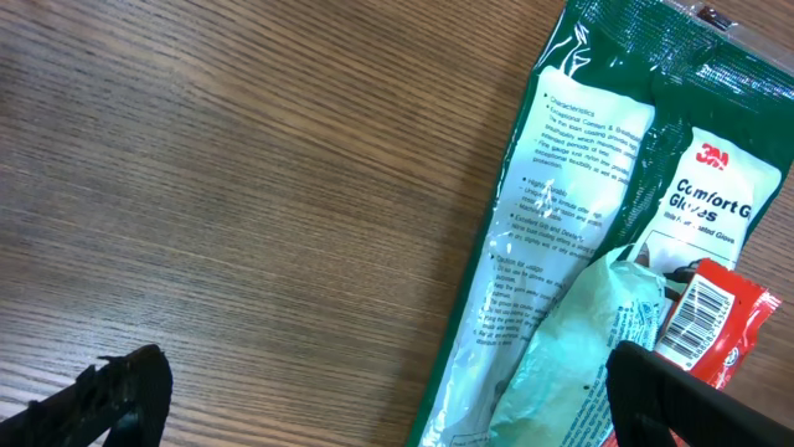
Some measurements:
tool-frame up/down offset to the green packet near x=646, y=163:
Up by 22mm.
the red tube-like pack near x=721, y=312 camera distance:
144mm.
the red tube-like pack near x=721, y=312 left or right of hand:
Right.
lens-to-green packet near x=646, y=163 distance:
167mm.
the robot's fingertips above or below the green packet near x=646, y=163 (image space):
Below.
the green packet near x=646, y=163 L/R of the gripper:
Right.
